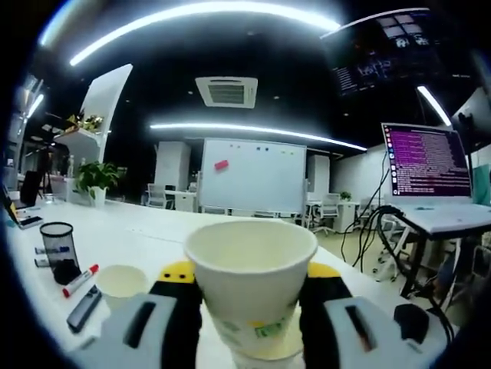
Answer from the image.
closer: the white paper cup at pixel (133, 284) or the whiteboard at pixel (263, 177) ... the white paper cup
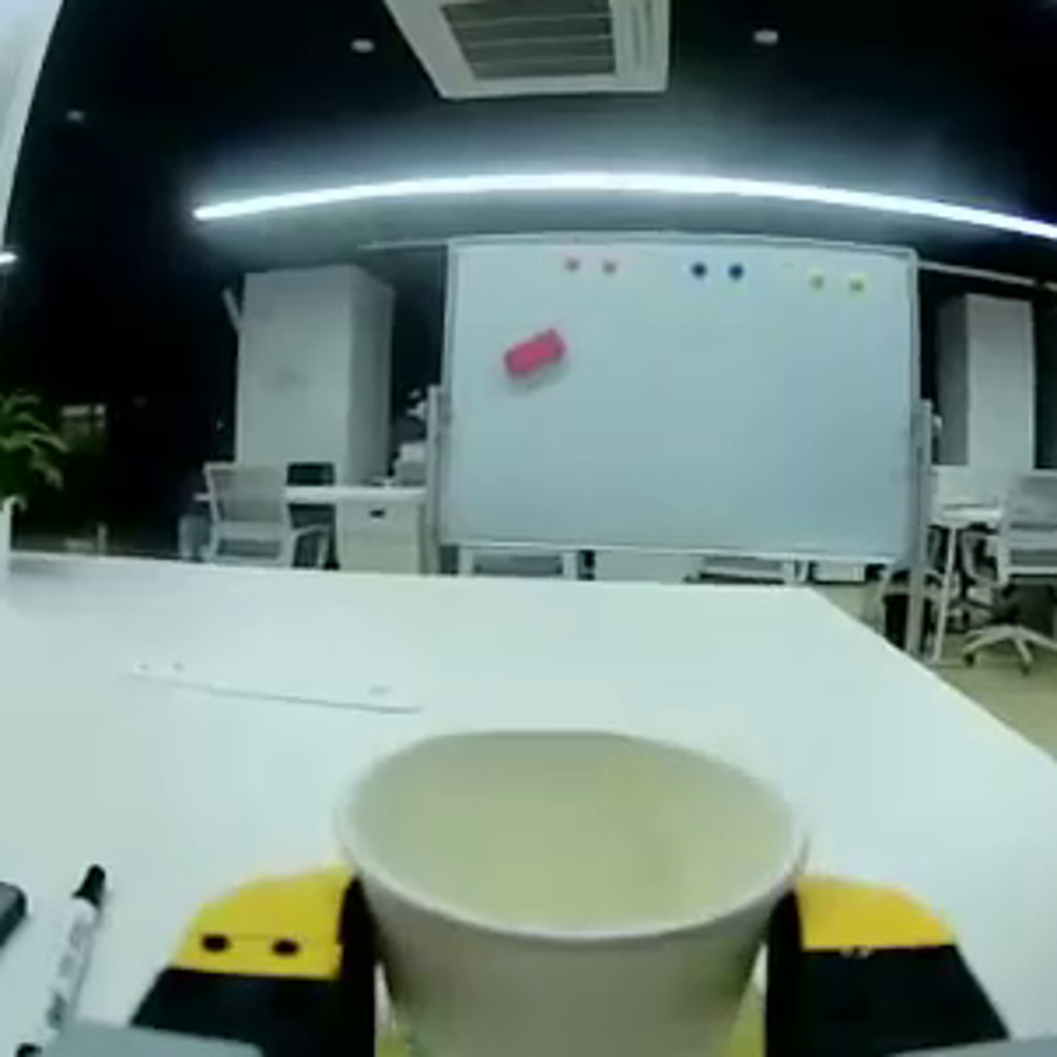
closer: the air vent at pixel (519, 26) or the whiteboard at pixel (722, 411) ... the whiteboard
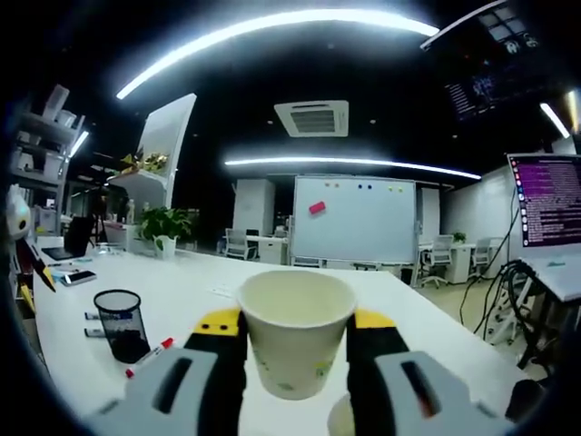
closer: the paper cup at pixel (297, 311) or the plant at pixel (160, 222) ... the paper cup
